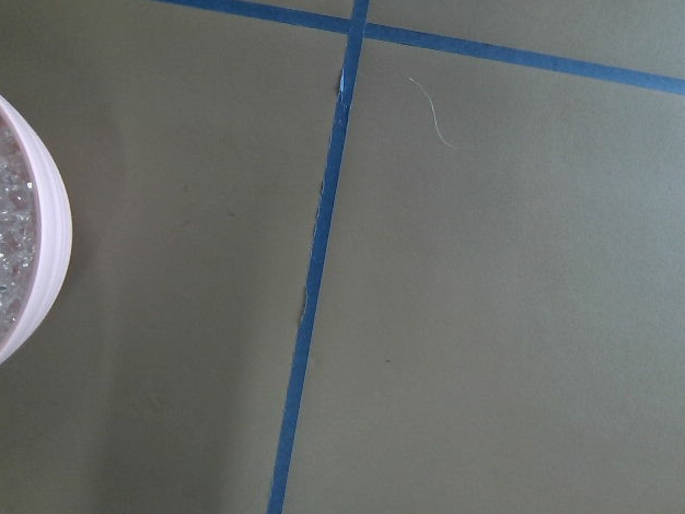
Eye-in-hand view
Has the bowl located at column 38, row 231 got more than 60 centimeters of space between it and the camera? Return a boolean.
False
Has the spot at column 367, row 330 got more than 17 centimeters of space between it and the camera? Return a boolean.
True
Has the spot at column 583, row 73 got more than 50 centimeters of space between it and the camera? Return a boolean.
False
Has the spot at column 90, row 315 got more than 80 centimeters of space between it and the camera? Return a boolean.
False
